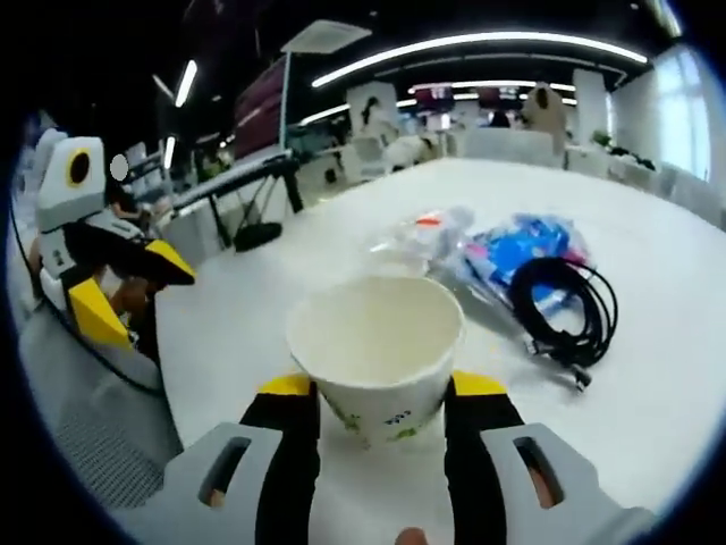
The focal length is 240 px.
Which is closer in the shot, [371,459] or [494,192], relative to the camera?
[371,459]

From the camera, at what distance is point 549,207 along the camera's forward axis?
376mm

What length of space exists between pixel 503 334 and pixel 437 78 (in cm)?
520.0

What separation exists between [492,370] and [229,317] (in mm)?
268

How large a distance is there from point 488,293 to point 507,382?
74 millimetres

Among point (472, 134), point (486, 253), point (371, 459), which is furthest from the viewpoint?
point (472, 134)

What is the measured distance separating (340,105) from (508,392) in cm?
532.4

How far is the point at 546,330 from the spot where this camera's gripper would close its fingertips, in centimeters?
10.4

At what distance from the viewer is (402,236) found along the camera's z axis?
24.5cm

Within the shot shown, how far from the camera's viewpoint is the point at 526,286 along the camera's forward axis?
0.166 meters

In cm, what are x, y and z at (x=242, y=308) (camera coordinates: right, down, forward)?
(-15.8, 5.1, 24.8)

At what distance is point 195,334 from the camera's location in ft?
0.699

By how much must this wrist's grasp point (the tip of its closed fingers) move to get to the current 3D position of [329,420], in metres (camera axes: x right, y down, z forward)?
(-0.042, 0.045, 0.001)

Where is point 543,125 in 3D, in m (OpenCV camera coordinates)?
(1.723, -1.436, 1.718)

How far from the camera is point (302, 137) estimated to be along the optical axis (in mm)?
4299

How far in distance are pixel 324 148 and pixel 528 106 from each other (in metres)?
3.891

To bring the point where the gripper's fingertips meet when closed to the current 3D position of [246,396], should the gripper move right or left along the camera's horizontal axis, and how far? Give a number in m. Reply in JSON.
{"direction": "left", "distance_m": 0.112}

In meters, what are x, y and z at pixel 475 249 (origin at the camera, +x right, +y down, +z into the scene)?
(0.105, -0.016, 0.239)

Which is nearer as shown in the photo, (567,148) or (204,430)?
(204,430)

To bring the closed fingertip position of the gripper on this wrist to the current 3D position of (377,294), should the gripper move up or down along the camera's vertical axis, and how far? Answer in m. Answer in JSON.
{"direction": "up", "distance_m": 0.041}

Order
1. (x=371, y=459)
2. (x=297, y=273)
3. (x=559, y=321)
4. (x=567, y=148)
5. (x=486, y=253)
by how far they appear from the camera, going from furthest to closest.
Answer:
1. (x=567, y=148)
2. (x=297, y=273)
3. (x=486, y=253)
4. (x=559, y=321)
5. (x=371, y=459)

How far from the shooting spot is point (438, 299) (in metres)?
0.099

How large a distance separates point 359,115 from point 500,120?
126.41 inches

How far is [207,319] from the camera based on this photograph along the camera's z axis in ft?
0.771

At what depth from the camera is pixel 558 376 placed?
4.71 inches

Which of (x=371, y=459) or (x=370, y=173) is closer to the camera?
(x=371, y=459)

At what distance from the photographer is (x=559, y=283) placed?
174 millimetres
